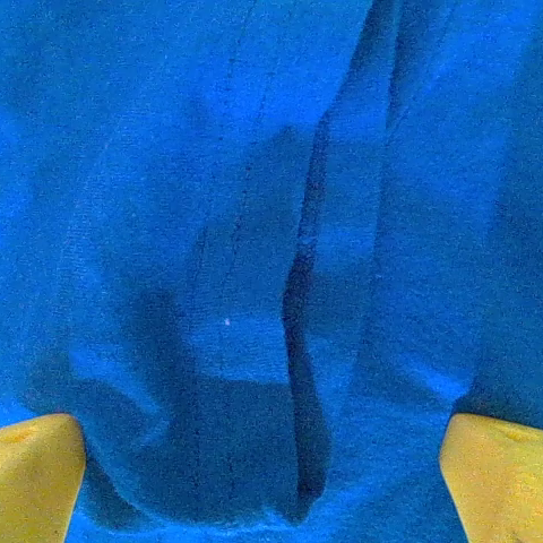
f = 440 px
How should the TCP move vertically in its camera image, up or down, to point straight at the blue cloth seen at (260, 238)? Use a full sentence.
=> In the wrist camera frame, the gripper points at the blue cloth seen at (260, 238) by going up.
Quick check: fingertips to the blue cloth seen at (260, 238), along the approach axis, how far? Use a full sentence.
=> Ignoring sideways offset, the blue cloth seen at (260, 238) is ahead of the fingertips along the gripper's axis by 0.8 cm.
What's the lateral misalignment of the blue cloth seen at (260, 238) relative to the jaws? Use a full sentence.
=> To be in line with the blue cloth seen at (260, 238), the fingertips should slide 0.1 cm to the left.
